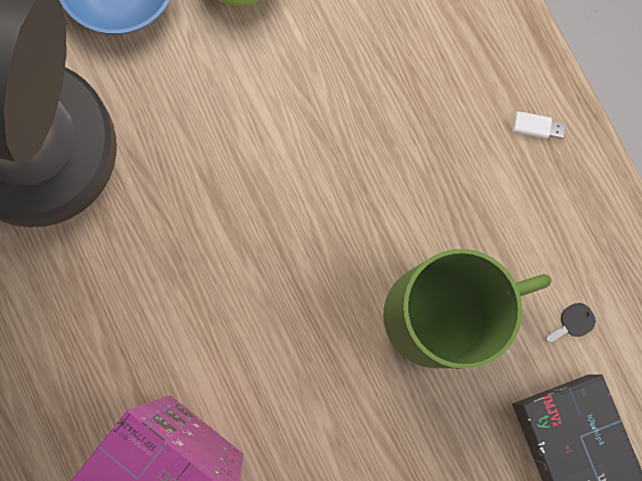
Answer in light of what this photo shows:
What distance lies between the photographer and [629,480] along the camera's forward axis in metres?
0.630

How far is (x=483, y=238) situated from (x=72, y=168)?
1.062 ft

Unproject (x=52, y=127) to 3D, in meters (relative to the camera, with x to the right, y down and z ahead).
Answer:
(-0.182, -0.077, 0.567)

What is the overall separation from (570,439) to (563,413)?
1.9 cm

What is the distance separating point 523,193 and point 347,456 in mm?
251

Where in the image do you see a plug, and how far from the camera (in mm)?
[537,125], 687 mm

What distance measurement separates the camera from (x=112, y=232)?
0.656 m

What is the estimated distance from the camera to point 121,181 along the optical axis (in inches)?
26.08

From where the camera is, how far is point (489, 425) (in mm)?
657

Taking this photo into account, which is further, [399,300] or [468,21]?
[468,21]

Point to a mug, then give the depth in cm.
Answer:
(456,310), 66.4 cm

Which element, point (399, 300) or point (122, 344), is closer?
point (399, 300)

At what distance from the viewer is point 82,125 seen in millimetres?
631

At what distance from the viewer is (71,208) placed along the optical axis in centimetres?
63.0

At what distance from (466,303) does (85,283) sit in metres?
0.298

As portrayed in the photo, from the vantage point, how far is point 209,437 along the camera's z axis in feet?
1.875

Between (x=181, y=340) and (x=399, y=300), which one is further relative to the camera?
(x=181, y=340)

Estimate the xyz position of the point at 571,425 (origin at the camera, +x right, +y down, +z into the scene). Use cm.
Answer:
(18.6, 13.7, 63.3)

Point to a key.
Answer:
[574, 322]

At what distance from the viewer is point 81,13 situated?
2.187 ft
